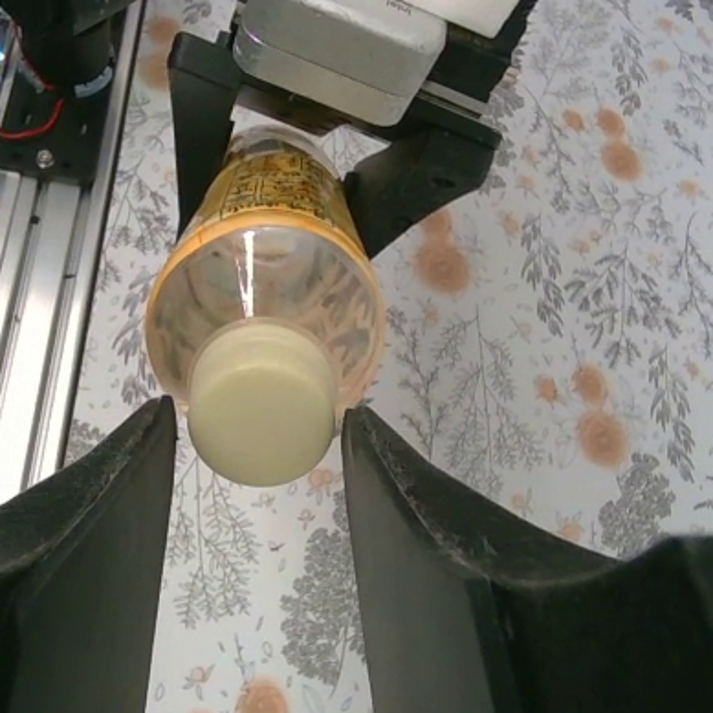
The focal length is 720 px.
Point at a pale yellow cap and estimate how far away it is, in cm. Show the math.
Location: (264, 380)
Endpoints: (255, 484), (270, 323)
Size in pixels = sqrt((270 - 255)^2 + (484 - 323)^2) = 162 px
Real size: about 3.3 cm
Depth = focal length * real size / size in pixels = 720 * 3.3 / 162 = 14.7 cm
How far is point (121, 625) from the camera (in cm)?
9.4
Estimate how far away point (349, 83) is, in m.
0.159
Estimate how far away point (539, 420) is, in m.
0.526
